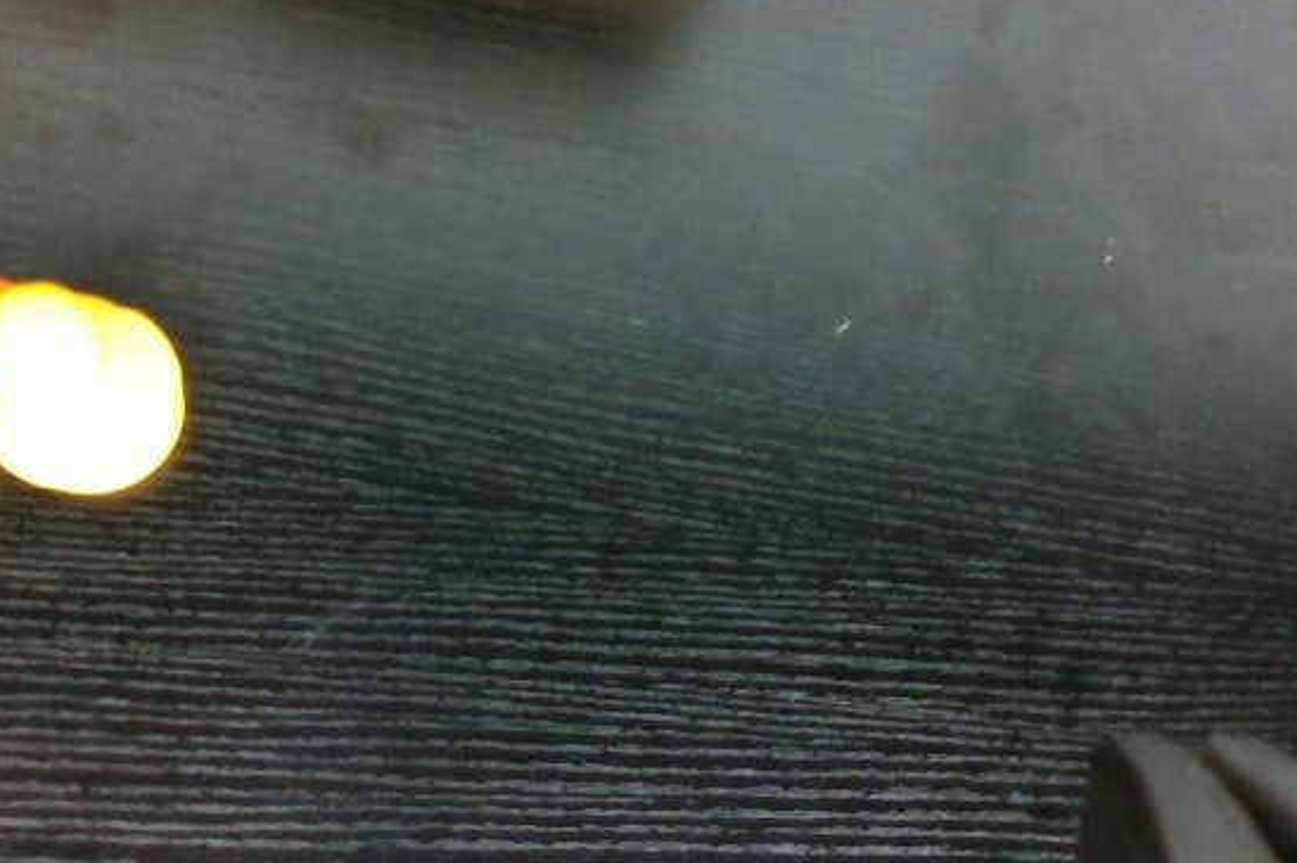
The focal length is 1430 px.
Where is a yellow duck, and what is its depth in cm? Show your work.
Pixel: (79, 401)
Endpoints: (69, 491), (80, 295)
Apparent size = sqrt((80 - 69)^2 + (491 - 295)^2) = 196 px
True size: about 4.7 cm
Depth = focal length * true size / apparent size = 1430 * 4.7 / 196 = 34.3 cm
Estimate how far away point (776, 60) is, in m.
0.43
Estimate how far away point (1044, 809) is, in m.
0.42
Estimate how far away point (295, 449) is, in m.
0.38
